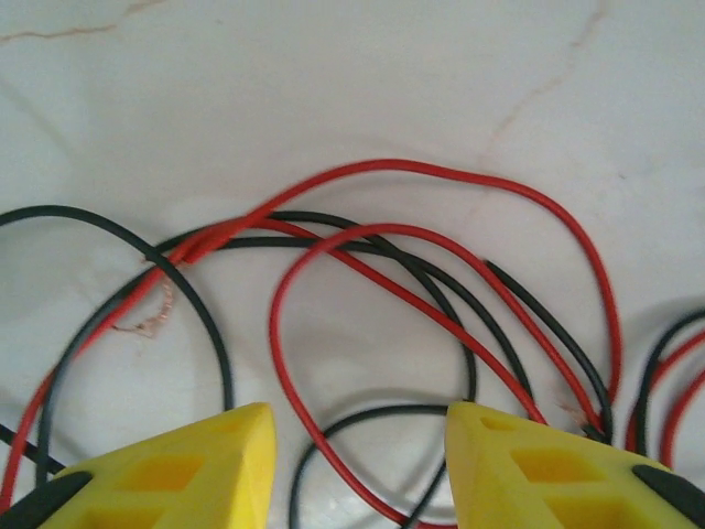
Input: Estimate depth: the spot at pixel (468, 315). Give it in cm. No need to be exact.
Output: 14 centimeters
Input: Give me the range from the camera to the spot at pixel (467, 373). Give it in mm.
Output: 137 millimeters
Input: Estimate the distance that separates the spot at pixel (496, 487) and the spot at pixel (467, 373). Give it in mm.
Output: 76 millimeters
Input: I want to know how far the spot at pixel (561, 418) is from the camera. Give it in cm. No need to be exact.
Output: 14 centimeters
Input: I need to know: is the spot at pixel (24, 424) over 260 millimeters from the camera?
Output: Nope
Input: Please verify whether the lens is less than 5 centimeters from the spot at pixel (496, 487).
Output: Nope
